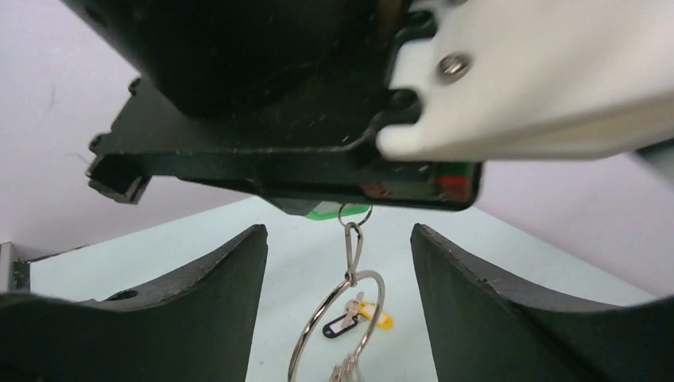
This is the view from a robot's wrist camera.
From the jaws, the yellow tag located at 366,308 is off to the right as seen in the photo.
Given the location of the yellow tag located at 366,308, the move that brings the black tag located at 333,330 there in camera terms is 42 mm right, 17 mm up and 31 mm forward.
